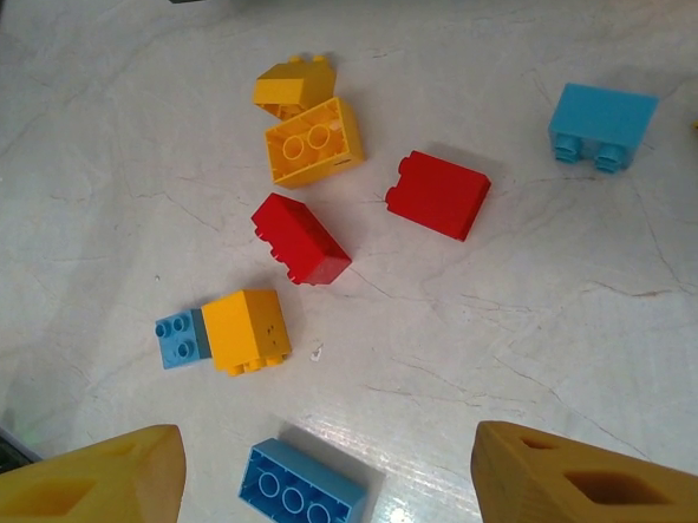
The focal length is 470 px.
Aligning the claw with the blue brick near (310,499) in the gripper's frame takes 0.7 cm left and 13.7 cm down.
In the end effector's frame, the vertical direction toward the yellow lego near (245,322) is down.
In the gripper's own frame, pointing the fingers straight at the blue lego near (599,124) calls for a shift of 10.3 cm right and 4.7 cm up.
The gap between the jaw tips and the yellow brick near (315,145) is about 18.5 cm.
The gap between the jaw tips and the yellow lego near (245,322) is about 16.1 cm.
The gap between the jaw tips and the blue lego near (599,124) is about 15.9 cm.
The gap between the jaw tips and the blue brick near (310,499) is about 16.7 cm.
